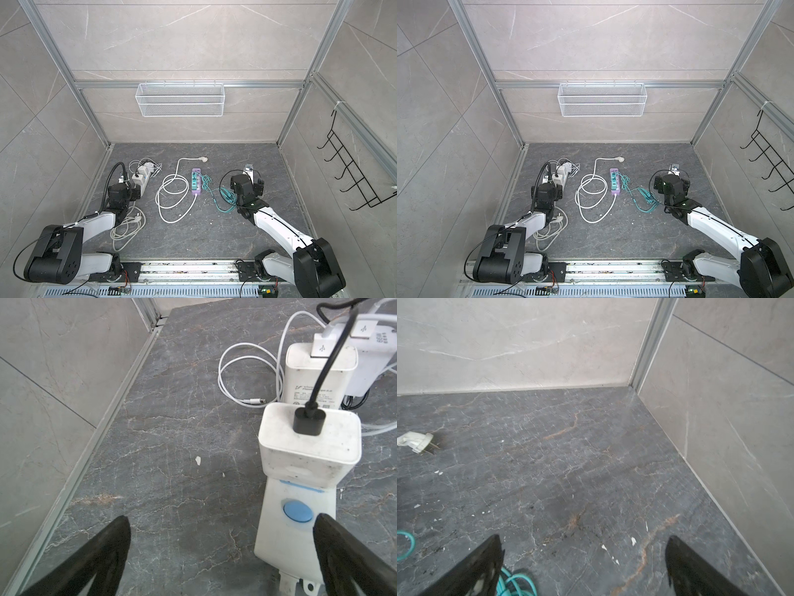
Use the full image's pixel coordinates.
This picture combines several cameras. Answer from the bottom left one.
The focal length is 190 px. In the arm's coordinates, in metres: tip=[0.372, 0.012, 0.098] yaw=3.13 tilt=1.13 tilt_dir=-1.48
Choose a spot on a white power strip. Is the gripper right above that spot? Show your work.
White power strip: at (294, 533)
Going straight down, the gripper lands at: (243, 548)
Gap right in the image ≈ 0.041 m
Gap up in the image ≈ 0.005 m
Image right, in the arm's axes = (cos(yaw), sin(yaw)) = (cos(3.13), sin(3.13)) = (-1.000, 0.012)
Image up, in the arm's axes = (-sin(yaw), cos(yaw)) = (-0.012, -1.000)
Move = gap right * image right + gap up * image up = 0.041 * (-1.000, 0.012) + 0.005 * (-0.012, -1.000) = (-0.041, -0.005) m
Target = tip + move = (0.372, 0.012) + (-0.041, -0.005) = (0.331, 0.007) m
Distance to move = sqrt((-0.041)^2 + (-0.005)^2) = 0.041 m
Lined up (within 0.02 m)? 0.041 >= 0.02, so no
